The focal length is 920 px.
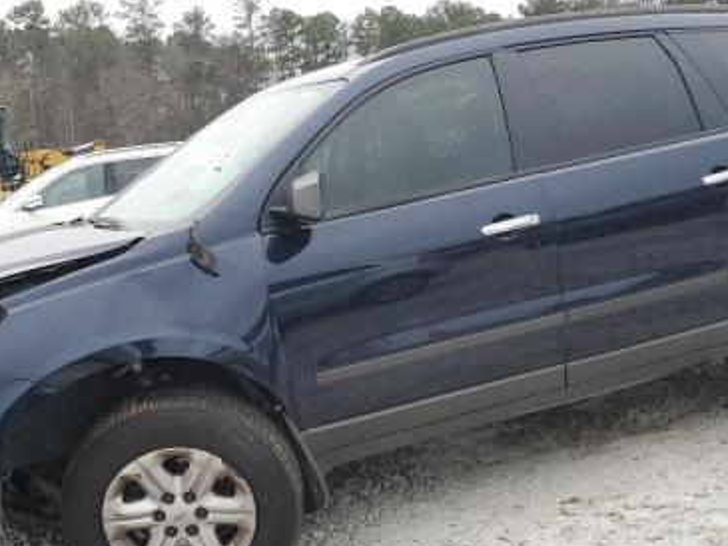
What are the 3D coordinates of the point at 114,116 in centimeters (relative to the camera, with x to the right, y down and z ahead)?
(-1740, -1090, 6434)

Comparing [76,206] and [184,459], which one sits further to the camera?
[76,206]

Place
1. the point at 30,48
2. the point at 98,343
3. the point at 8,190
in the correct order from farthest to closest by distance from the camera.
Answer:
the point at 30,48
the point at 8,190
the point at 98,343

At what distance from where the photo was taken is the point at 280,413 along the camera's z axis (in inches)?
119

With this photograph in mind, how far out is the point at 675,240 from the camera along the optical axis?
3.56m

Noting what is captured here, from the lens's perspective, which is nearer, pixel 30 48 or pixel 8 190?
pixel 8 190

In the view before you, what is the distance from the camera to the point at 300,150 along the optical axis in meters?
3.19

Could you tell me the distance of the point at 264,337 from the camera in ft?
9.68

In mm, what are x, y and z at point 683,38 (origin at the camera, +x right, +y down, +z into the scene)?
(1333, -978, 3906)

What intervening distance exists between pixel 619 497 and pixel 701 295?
85cm

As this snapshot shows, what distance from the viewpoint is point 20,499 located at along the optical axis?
3.06 meters

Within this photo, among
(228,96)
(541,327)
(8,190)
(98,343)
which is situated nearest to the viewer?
(98,343)

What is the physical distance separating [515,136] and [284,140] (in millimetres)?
863

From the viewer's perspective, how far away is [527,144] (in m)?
3.43

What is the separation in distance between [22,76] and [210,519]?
77.7 meters

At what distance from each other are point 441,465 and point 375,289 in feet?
3.95

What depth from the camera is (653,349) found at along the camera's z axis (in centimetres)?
357

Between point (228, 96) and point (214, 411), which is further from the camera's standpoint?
point (228, 96)

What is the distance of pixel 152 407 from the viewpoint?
9.26ft

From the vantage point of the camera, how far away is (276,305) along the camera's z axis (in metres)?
2.98

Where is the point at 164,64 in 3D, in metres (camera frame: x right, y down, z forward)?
(-14.37, -14.99, 66.57)

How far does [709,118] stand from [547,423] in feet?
5.00

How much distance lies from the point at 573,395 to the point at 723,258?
83 centimetres
